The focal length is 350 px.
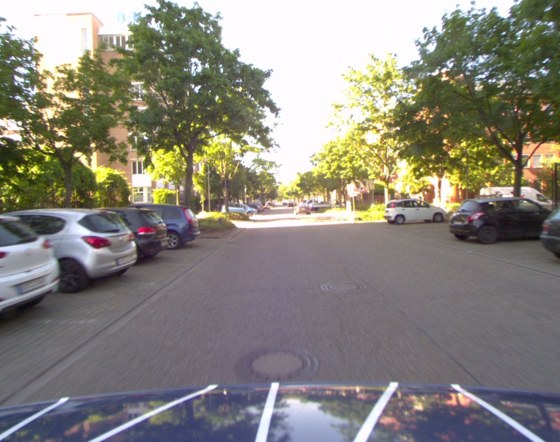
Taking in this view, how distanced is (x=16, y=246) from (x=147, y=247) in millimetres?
4294

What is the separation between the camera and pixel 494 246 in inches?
442

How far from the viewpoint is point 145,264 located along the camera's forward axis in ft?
32.7

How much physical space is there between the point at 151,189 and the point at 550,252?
47.3m

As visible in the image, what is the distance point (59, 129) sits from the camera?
15374 mm

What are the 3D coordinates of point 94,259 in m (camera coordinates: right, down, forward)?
(-3.28, 0.67, 6.15)

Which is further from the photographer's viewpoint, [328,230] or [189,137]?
[328,230]

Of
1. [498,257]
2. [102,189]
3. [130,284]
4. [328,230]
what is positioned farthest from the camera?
[102,189]

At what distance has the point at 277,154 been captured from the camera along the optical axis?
31.6 metres

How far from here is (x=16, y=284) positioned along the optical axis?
14.4ft

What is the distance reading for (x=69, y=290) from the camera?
606 cm

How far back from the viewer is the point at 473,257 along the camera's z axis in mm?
10125

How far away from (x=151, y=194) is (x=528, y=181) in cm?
5330

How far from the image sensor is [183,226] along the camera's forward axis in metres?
12.0

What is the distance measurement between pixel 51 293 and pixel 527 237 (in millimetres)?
12716

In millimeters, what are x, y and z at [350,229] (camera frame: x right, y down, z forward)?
(4086, 467, 20915)

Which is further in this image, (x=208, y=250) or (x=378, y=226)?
(x=378, y=226)

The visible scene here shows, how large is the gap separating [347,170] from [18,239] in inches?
1713

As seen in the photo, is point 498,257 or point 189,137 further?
point 189,137

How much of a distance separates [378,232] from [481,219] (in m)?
7.20

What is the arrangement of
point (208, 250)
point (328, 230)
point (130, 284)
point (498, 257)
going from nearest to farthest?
1. point (130, 284)
2. point (498, 257)
3. point (208, 250)
4. point (328, 230)

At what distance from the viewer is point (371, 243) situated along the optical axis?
45.9ft

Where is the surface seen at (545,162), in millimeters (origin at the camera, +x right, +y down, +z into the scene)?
(35867, -7958, 47836)
